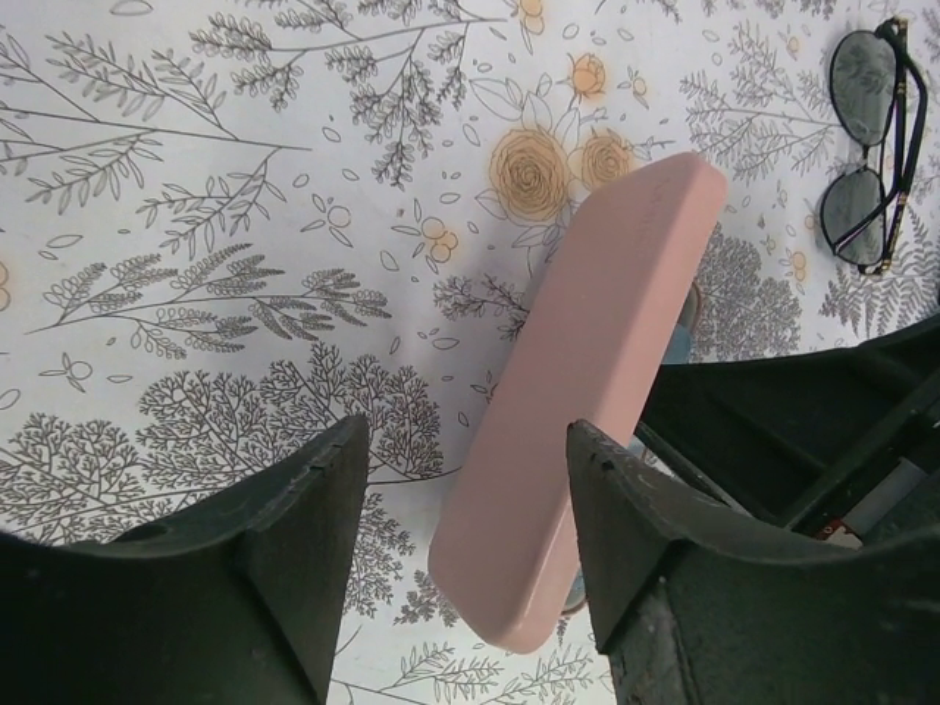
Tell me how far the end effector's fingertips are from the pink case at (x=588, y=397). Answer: The gap is 4.1 cm.
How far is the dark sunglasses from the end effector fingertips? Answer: 34.1 cm, roughly.
